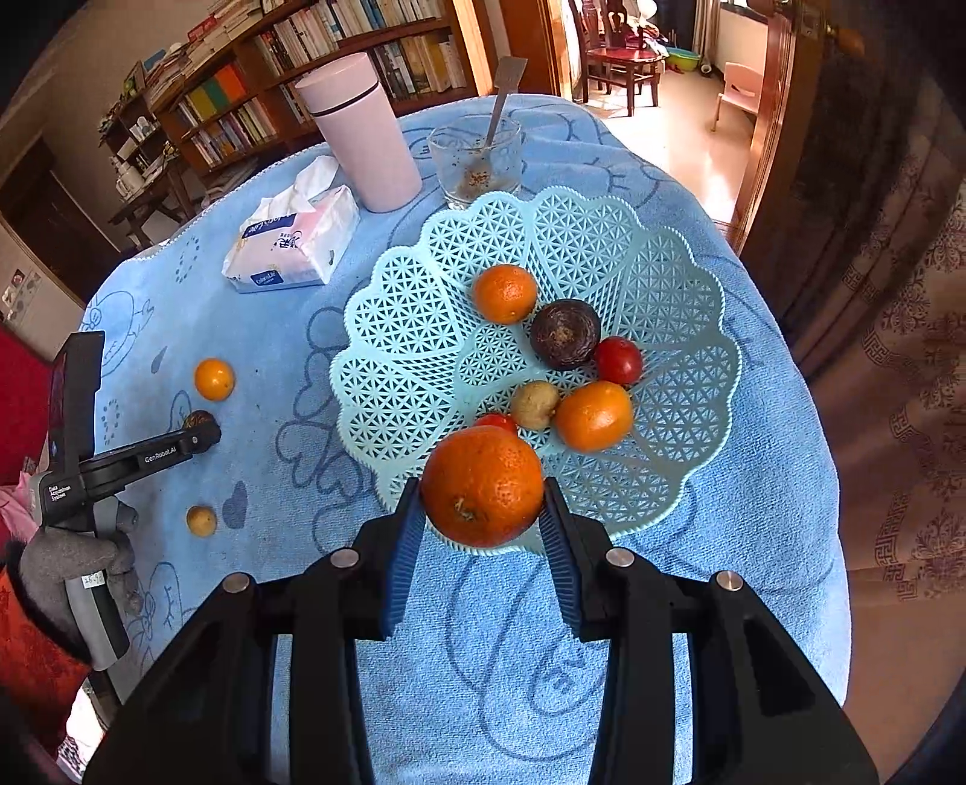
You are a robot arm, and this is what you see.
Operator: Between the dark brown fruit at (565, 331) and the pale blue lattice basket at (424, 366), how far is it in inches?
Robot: 4in
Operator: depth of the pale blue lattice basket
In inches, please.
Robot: 9in
